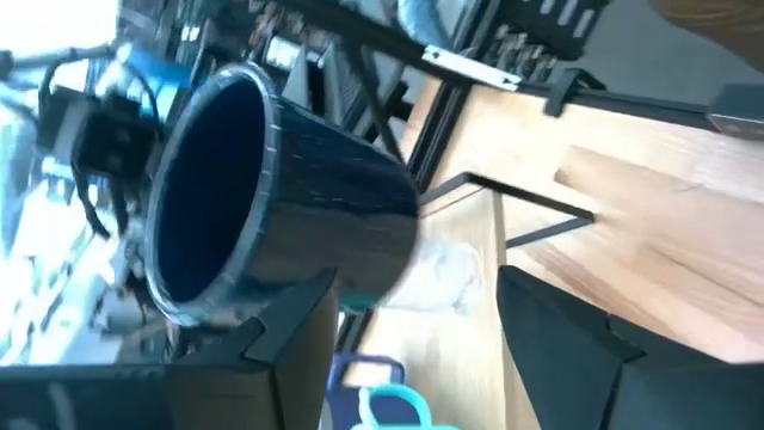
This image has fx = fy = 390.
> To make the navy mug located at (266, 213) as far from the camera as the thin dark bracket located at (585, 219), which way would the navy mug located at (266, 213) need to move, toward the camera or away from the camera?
Away from the camera
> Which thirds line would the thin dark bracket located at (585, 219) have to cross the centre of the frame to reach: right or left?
Left
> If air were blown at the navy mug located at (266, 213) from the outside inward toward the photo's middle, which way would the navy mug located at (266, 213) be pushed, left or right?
Right
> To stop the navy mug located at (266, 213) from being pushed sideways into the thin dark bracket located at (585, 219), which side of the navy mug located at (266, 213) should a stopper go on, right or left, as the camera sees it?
Right
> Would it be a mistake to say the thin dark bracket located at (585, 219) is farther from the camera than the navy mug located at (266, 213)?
No
